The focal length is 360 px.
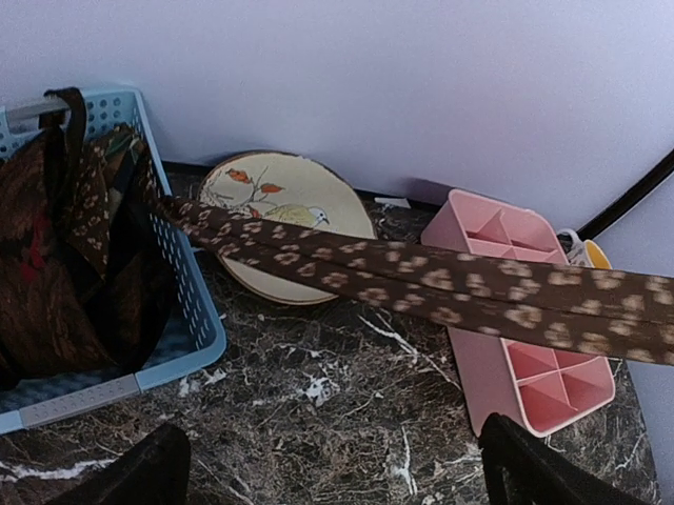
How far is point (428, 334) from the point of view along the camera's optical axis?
15.63 inches

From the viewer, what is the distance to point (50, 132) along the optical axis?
0.219m

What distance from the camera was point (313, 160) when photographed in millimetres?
453

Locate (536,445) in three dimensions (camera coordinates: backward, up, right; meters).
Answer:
(-0.069, -0.046, 0.050)

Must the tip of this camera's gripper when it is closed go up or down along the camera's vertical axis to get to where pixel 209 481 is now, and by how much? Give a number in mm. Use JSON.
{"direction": "down", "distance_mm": 122}

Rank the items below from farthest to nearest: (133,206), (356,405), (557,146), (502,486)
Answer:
(557,146) > (356,405) > (133,206) > (502,486)

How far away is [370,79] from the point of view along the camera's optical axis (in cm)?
36.3

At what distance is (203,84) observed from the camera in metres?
0.332

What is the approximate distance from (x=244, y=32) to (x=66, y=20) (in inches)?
7.04

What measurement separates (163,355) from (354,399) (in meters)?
0.176

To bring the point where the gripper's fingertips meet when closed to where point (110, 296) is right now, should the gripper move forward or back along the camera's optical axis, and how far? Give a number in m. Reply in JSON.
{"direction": "forward", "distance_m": 0.122}

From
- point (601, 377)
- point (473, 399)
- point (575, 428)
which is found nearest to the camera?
point (473, 399)

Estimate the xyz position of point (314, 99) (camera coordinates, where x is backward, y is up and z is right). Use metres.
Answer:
(-0.374, 0.171, -0.015)

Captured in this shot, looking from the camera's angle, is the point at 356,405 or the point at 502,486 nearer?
the point at 502,486

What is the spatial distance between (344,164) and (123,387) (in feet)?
1.244

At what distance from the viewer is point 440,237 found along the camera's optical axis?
427 mm

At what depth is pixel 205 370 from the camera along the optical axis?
28.2 cm

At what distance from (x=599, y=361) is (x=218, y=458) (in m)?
0.486

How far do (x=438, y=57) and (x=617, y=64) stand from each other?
300mm

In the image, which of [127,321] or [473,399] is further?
[473,399]

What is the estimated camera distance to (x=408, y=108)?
404mm

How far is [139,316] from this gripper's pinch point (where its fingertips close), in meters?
0.181

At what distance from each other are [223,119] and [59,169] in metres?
0.196

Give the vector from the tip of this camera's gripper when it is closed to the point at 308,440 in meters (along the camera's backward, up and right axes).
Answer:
(-0.190, -0.106, -0.020)

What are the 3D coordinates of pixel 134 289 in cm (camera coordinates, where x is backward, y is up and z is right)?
(-22.0, -2.4, -13.1)

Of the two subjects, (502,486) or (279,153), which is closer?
(502,486)

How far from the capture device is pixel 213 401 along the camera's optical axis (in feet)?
0.886
